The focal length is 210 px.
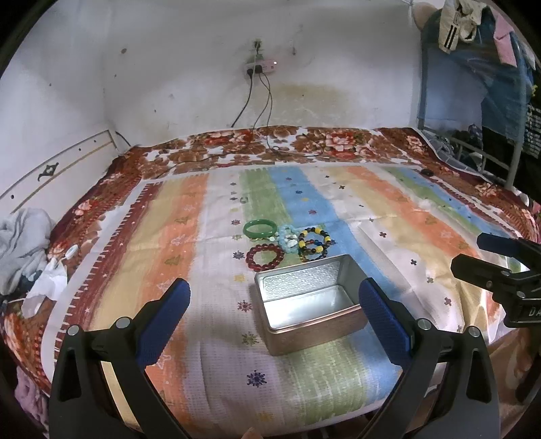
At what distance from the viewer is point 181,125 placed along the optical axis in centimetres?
104.6

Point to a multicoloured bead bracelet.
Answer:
[314, 244]

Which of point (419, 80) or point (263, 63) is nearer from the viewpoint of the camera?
point (263, 63)

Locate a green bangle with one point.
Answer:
(259,229)

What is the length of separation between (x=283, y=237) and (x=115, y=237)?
0.438m

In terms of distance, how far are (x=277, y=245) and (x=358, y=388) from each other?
0.303 m

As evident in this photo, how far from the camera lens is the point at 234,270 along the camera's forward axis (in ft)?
1.177

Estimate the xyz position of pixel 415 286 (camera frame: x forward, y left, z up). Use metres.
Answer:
(0.296, -0.251, -0.113)

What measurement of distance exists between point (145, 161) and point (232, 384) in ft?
3.402

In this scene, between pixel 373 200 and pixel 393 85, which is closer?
pixel 373 200

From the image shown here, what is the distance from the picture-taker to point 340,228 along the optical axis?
0.461 meters

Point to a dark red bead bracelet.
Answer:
(264, 257)

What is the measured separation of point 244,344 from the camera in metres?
0.238

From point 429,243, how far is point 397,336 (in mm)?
467

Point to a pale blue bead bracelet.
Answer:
(288, 238)

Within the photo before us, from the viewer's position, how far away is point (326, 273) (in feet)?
0.992

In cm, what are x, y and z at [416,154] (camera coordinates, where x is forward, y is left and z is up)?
(100.9, -87.2, 41.9)

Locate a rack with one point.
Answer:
[473, 67]

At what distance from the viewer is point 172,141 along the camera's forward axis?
40.75 inches

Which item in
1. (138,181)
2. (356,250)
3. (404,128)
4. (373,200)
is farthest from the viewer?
(404,128)

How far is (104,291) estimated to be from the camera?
0.282 metres

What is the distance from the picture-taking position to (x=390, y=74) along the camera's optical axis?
3.194ft

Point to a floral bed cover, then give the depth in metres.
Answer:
(304, 145), 1.012 metres
